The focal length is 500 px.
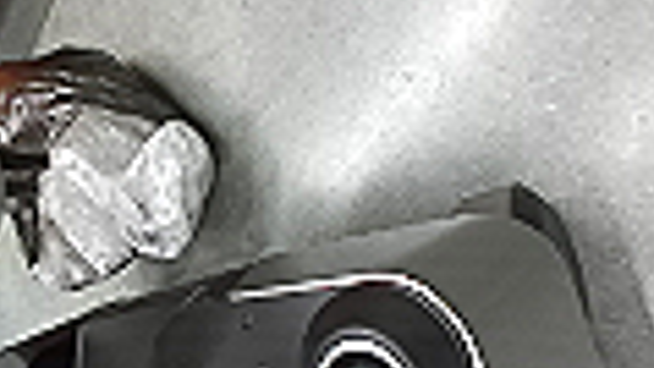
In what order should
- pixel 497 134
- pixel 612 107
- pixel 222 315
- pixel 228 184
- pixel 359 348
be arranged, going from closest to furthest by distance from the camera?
pixel 359 348, pixel 222 315, pixel 612 107, pixel 497 134, pixel 228 184

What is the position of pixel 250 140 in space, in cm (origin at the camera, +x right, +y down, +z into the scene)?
(-10.1, -5.8, 65.7)

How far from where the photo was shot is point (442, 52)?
50.0 cm

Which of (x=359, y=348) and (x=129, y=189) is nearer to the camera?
(x=359, y=348)

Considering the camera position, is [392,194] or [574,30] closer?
[574,30]

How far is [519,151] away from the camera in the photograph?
0.458m

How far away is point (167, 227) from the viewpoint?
0.601m

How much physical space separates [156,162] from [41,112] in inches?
6.44

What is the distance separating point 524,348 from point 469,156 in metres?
0.282

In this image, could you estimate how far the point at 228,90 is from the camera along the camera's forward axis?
2.228 feet

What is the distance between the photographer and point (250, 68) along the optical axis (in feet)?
2.143

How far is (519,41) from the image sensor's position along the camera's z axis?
45.5 centimetres

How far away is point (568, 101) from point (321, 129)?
0.897 ft

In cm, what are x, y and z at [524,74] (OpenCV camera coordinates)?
(18.5, -10.3, 45.2)

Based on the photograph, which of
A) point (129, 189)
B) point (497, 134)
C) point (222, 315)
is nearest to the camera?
point (222, 315)

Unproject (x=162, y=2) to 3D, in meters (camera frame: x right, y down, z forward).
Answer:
(-0.250, -0.277, 0.756)

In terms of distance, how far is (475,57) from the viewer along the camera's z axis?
0.480m

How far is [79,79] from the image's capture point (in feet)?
2.068

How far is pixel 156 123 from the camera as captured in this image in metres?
0.636

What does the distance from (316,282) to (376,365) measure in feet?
0.197

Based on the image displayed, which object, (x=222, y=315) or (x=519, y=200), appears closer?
(x=222, y=315)

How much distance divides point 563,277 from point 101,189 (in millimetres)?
515

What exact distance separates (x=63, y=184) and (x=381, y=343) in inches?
20.11
